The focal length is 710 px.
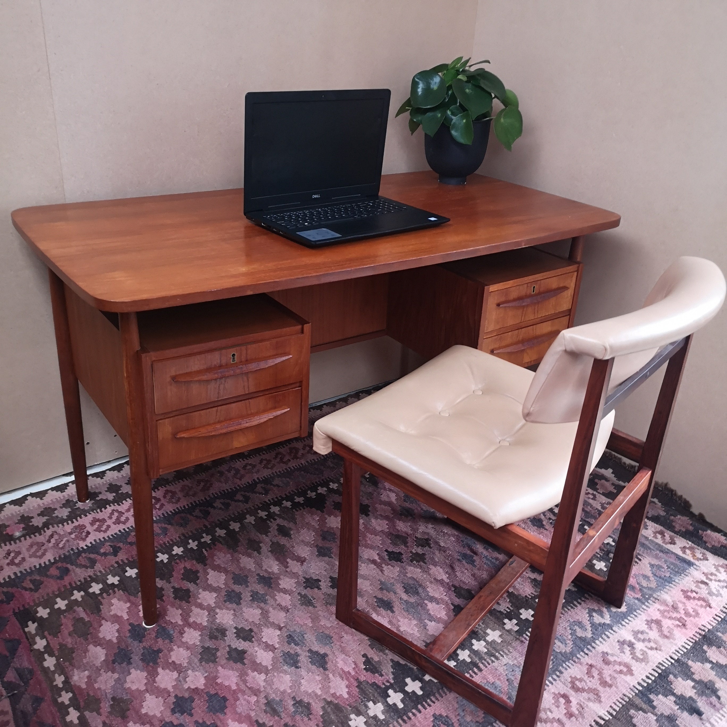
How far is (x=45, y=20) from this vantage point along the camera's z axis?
1426mm

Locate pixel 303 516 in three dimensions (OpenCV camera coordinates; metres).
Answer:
(-0.15, 0.38, 1.76)

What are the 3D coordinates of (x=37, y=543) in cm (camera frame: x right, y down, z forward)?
(-74, 41, 162)

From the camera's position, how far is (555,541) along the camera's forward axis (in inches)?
42.4

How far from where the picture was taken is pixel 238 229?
57.6 inches

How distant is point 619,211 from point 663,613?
1.00 metres

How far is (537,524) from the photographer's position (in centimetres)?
178

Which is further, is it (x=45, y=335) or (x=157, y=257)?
(x=45, y=335)

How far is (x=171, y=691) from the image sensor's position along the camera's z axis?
128cm

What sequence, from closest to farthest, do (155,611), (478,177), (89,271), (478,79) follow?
(89,271) → (155,611) → (478,79) → (478,177)

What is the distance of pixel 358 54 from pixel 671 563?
4.94 feet

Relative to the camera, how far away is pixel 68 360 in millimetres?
1606

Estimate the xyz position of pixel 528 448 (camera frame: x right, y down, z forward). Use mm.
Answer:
(290, 150, 1257)

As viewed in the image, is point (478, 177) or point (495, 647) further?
point (478, 177)

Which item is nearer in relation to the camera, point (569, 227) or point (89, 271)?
point (89, 271)

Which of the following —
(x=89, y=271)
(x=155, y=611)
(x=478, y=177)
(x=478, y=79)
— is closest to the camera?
(x=89, y=271)

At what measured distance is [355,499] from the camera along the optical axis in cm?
134

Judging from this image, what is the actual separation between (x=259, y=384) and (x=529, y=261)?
84cm

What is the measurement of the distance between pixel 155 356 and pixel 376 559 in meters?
0.75

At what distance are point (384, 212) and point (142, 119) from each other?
0.59 meters

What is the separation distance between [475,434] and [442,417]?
8 cm

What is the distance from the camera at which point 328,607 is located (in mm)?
1497

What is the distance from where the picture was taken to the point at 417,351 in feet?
6.31
